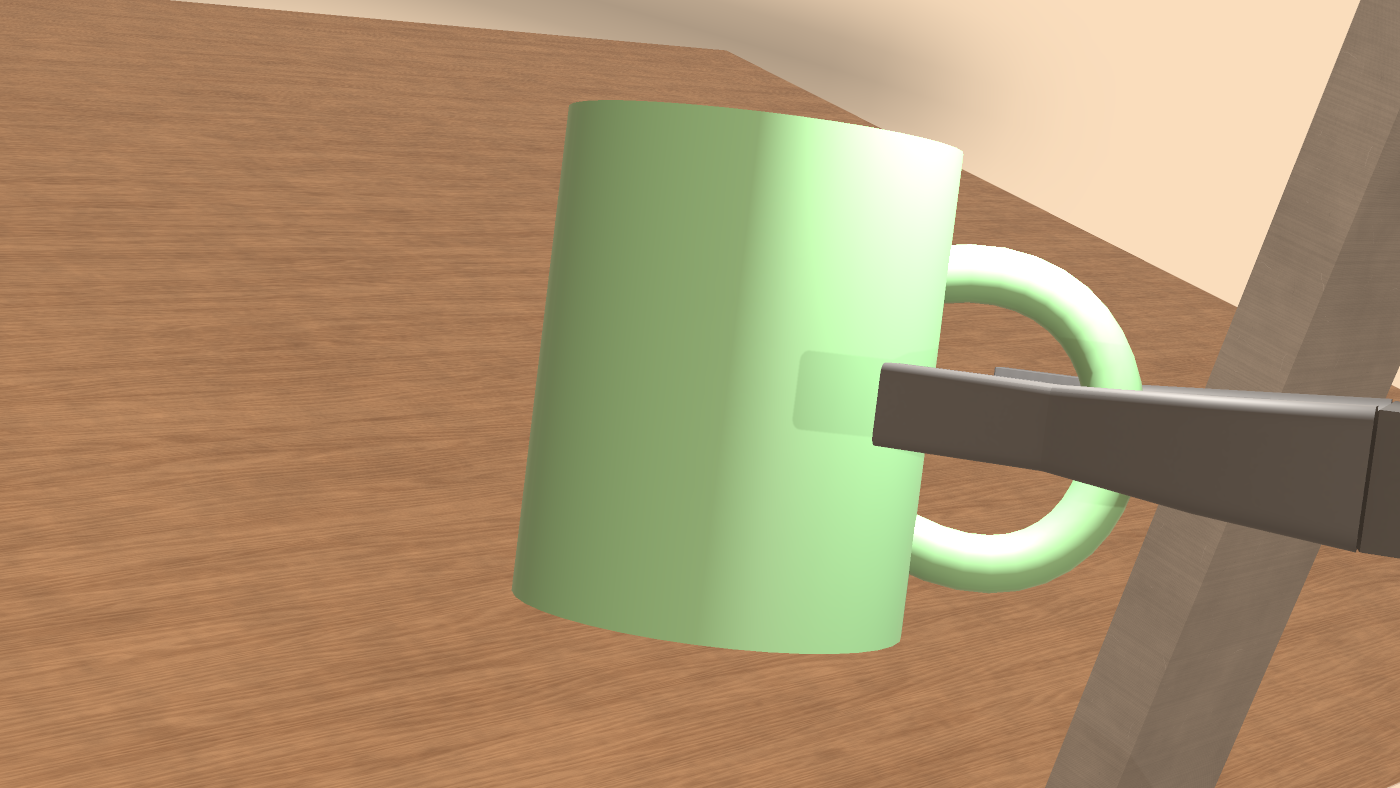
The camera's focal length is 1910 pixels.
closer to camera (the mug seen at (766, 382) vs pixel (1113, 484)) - Pixel (1113, 484)
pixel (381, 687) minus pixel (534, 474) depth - 180.6 centimetres
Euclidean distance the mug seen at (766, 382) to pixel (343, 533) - 218.8 centimetres
